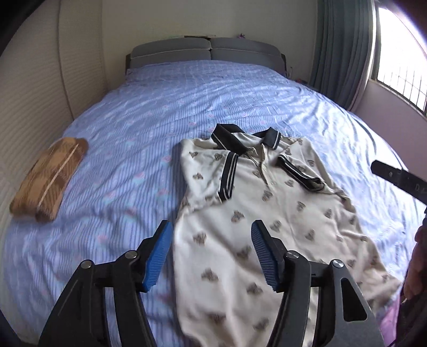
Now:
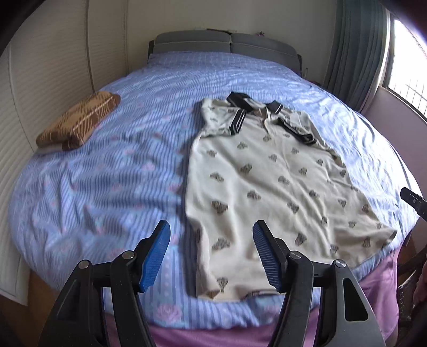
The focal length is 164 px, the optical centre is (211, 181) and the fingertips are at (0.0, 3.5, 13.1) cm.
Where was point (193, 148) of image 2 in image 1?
[176, 236]
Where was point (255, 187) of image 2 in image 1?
[255, 277]
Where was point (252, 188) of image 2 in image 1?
[252, 279]
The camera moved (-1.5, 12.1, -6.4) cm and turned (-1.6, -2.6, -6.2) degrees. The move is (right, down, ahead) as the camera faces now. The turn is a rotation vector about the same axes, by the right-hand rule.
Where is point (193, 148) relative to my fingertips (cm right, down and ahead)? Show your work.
In image 1: (176, 236)
Lens distortion: small
Corrected for the turn = (176, 236) rotated by (1.6, 2.6, 6.2) degrees = (179, 227)
Disparity in y = 227 - 148 = 79 px
Pixels from centre = 227 - 181 = 46 px
Depth = (focal length · move down - pixels from centre · move ahead) / disparity = (164 · 12.1 - 46 · (-6.4)) / 79 = (1984.4 - (-294.4)) / 79 = 2278.8 / 79 = 28.8 cm
Right of the camera = (x - centre x) · depth / focal length = (193 - 211) · 28.8 / 164 = -3.2 cm
Down from the camera = (y - centre y) · depth / focal length = (148 - 181) · 28.8 / 164 = -5.8 cm
From the fingertips = (right, down, depth) - fingertips = (-3.2, -5.8, 28.8) - (0.0, 3.5, 13.1) = (-3.2, -9.3, 15.7) cm
Between the fingers? no
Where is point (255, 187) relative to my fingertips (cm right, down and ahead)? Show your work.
In image 1: (255, 277)
Lens distortion: too large to triangulate
Depth ≈ 25.1 cm
Right of the camera ≈ 6.9 cm
Down from the camera ≈ 1.0 cm
From the fingertips = (right, down, depth) - fingertips = (6.9, 1.0, 25.1) - (0.0, 3.5, 13.1) = (6.9, -2.5, 12.0) cm
Between the fingers? no
